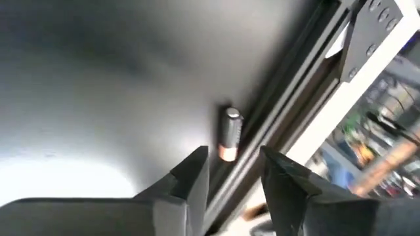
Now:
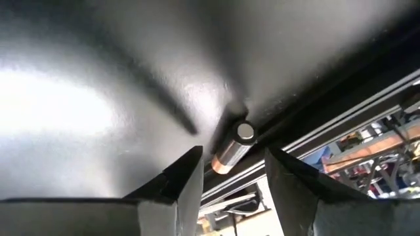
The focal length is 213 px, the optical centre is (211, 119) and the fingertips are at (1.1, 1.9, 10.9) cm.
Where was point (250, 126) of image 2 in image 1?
[235, 109]
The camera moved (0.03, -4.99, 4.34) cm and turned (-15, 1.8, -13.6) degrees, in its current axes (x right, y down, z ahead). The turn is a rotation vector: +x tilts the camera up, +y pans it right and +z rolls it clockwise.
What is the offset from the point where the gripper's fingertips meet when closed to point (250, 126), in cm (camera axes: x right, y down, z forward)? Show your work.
Match in image 1: (235, 109)
Lens distortion: small
Corrected for the turn = (235, 109) rotated by (15, -1.8, 13.6) degrees = (238, 57)
Parallax in y = 57 − 126 = -69 px
Pixels from centre = 57 − 119 = -62 px
Depth = (focal length × move down − pixels from centre × move ahead) / parallax = (213 × (-4.99) − (-62) × 4.34) / (-69) = (-1062.87 − (-269.08)) / (-69) = -793.79 / (-69) = 11.5 cm
Right of the camera = (x − centre x) × depth / focal length = (250 − 211) × 11.5 / 213 = 2.1 cm
Down from the camera = (y − centre y) × depth / focal length = (126 − 119) × 11.5 / 213 = 0.4 cm
Offset = (right, down, depth) − fingertips = (2.1, 0.4, 11.5) − (1.1, 1.9, 10.9) = (1.0, -1.5, 0.6) cm
Is that point where the fingertips would close? maybe
